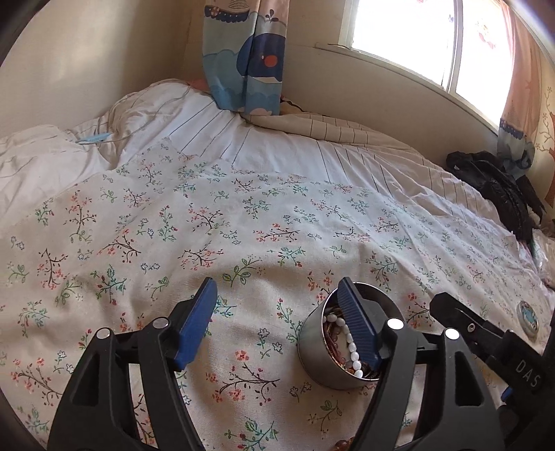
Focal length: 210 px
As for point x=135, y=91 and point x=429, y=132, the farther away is point x=429, y=132.
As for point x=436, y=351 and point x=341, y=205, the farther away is point x=341, y=205.
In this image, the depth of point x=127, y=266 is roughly nineteen centimetres.
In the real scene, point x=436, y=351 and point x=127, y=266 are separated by twenty-seven centimetres, point to point.
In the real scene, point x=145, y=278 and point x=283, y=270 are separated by sixteen centimetres, point to point.
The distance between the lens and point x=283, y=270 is twenty-three centimetres.
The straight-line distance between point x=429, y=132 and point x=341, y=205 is eighty-eight centimetres.
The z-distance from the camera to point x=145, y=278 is twenty-one centimetres.
